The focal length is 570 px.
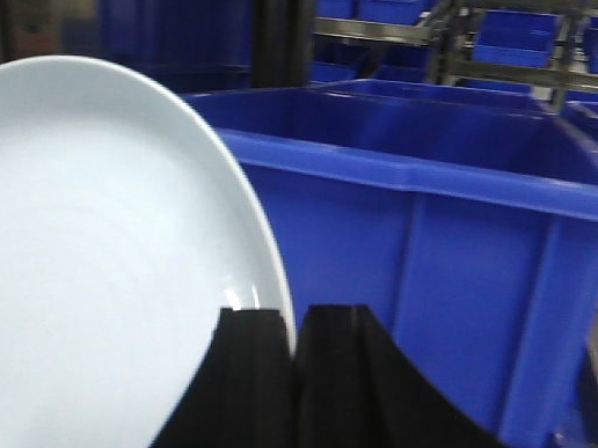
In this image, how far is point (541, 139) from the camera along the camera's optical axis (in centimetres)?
63.4

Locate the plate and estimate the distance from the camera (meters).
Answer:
[70,277], 0.159 meters

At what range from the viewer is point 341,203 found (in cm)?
33.1

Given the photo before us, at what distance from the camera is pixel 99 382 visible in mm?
161

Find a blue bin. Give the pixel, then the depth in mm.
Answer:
(440, 208), 312 mm

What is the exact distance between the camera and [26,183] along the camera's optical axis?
15.8 centimetres

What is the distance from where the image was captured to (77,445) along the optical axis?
167 millimetres

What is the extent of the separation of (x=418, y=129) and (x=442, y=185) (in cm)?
53.4

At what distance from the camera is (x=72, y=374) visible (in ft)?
0.533

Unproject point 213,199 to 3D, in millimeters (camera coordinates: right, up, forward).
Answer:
(-22, 6, 150)

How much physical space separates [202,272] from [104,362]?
0.130 ft

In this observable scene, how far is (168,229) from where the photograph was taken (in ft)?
0.487

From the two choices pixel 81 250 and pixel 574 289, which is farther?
pixel 574 289

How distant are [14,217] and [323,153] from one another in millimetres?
186

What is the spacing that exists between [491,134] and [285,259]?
48.3 cm

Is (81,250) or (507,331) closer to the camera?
(81,250)

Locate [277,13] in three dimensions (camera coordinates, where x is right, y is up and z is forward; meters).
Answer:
(-0.035, 0.343, 0.914)

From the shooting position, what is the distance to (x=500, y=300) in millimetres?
322

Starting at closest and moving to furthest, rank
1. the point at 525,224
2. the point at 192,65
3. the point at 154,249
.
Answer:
the point at 154,249 < the point at 525,224 < the point at 192,65
